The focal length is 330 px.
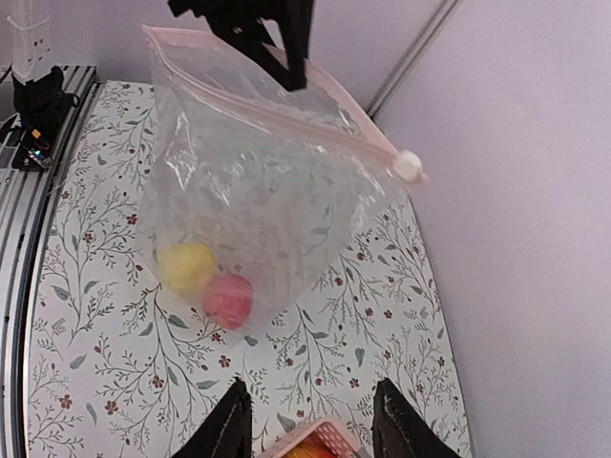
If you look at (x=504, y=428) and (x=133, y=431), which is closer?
(x=133, y=431)

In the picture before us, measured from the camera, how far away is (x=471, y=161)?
0.57 meters

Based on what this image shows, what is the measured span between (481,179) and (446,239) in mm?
143

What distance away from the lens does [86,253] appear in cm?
39.8

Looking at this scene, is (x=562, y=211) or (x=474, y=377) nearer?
(x=562, y=211)

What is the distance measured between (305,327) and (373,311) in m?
0.13

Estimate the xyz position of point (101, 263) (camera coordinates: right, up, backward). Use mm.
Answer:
(-295, -53, -402)

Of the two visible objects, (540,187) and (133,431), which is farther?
(540,187)

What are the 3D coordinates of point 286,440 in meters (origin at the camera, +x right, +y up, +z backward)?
(-0.025, -0.268, -0.348)

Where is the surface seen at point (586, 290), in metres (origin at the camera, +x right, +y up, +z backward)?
(0.408, -0.093, -0.346)

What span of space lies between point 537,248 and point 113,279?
0.65 meters

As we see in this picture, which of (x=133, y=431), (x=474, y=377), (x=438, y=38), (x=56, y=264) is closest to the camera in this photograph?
(x=133, y=431)

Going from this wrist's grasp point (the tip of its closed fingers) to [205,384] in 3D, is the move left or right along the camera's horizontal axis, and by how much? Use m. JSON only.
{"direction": "left", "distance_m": 0.135}

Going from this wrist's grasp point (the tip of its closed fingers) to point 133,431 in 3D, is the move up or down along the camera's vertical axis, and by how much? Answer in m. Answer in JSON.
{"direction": "down", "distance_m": 0.203}

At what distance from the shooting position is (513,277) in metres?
0.47

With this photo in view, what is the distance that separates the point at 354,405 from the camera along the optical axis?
43.9 centimetres

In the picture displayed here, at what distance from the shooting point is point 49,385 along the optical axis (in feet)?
0.95

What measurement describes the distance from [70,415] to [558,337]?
2.282ft

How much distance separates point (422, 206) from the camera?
0.69m

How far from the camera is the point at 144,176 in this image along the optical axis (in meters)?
0.50

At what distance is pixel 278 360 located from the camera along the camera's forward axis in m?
0.44

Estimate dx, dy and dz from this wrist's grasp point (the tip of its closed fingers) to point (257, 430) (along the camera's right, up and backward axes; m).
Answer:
(-0.068, -0.220, -0.279)

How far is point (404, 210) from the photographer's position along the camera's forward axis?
27.79 inches

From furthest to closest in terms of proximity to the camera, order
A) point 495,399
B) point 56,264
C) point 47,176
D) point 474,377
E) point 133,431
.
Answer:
point 474,377
point 495,399
point 47,176
point 56,264
point 133,431

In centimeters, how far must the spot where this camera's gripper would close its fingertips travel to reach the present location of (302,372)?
38.1

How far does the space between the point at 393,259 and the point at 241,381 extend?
36.9 cm

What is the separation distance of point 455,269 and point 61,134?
80.2 centimetres
